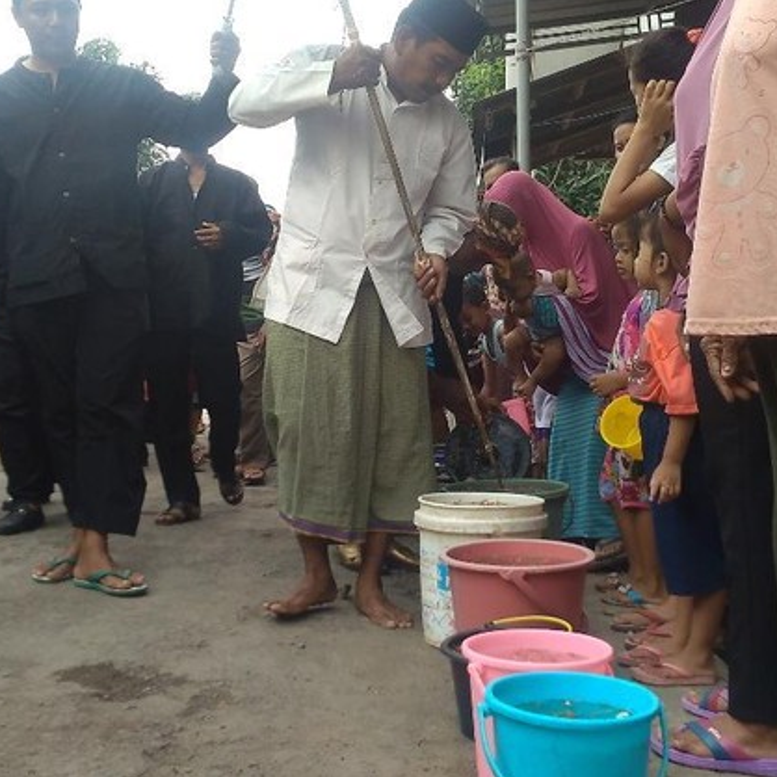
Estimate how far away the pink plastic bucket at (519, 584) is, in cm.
283.6
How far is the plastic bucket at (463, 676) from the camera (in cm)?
239.3
